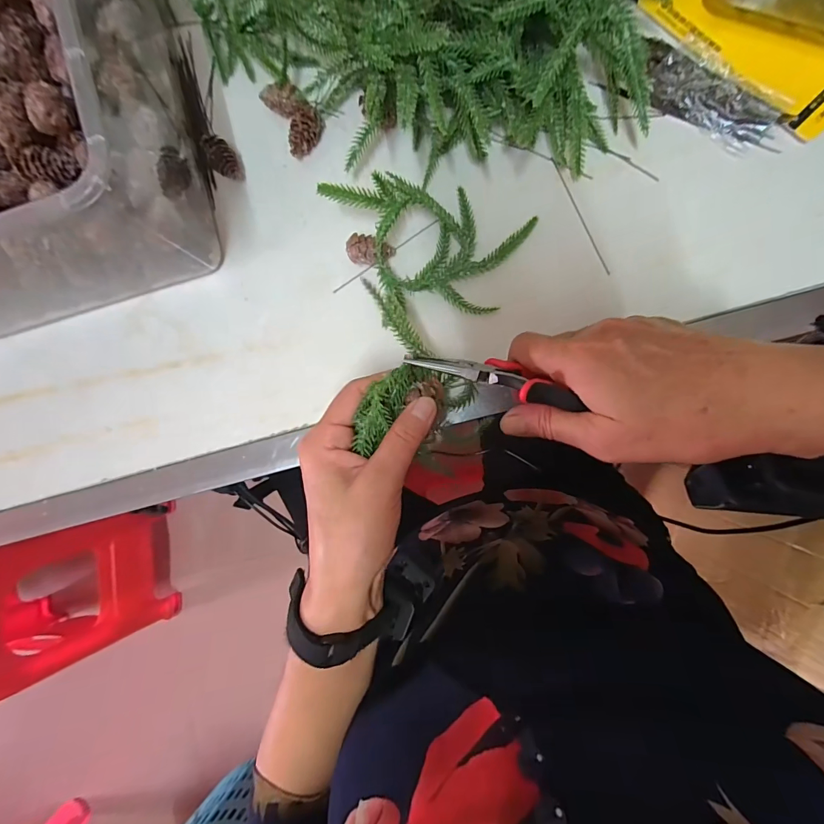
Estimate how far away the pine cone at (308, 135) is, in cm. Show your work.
Endpoints: (308, 103), (300, 159)
Real size ≈ 4.5 cm
Apparent size = √((308 - 300)² + (159 - 103)²) = 57 px
Focal length ≈ 400 px
Distance from the camera = focal length · real size / apparent size = 400 · 4.5 / 57 = 31.6 cm
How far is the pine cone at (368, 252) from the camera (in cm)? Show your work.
Endpoints: (345, 246), (394, 254)
Real size ≈ 3.9 cm
Apparent size = √((394 - 345)² + (254 - 246)²) = 50 px
Distance from the camera = focal length · real size / apparent size = 400 · 3.9 / 50 = 31.2 cm
